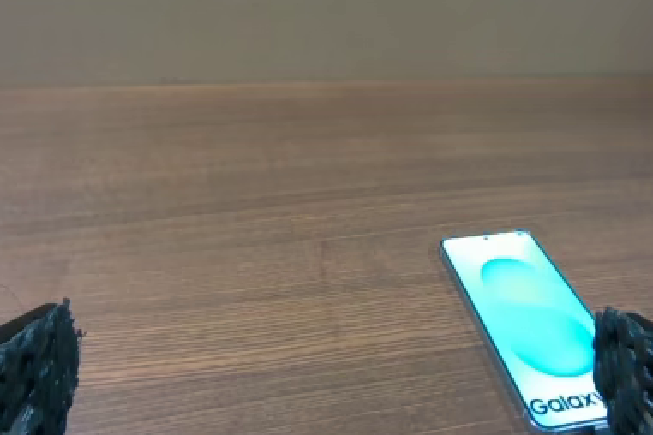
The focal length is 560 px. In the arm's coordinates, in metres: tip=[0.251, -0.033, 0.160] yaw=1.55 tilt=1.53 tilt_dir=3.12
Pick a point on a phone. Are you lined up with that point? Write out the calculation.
Phone: pixel (535, 317)
Going straight down, the gripper lands: below the picture
Error right in the picture ≈ 0.120 m
Error up in the picture ≈ 0.171 m
Picture right, in the arm's axes = (cos(yaw), sin(yaw)) = (cos(1.55), sin(1.55)) = (0.021, 1.000)
Picture up, in the arm's axes = (-sin(yaw), cos(yaw)) = (-1.000, 0.021)
Move = error right · picture right + error up · picture up = 0.120 · (0.021, 1.000) + 0.171 · (-1.000, 0.021) = (-0.168, 0.124) m
Goal = tip + move = (0.251, -0.033) + (-0.168, 0.124) = (0.083, 0.091) m
Distance to move = √((-0.168)² + 0.124²) = 0.209 m
Lined up (within 0.02 m)? 0.209 ≥ 0.02, so no
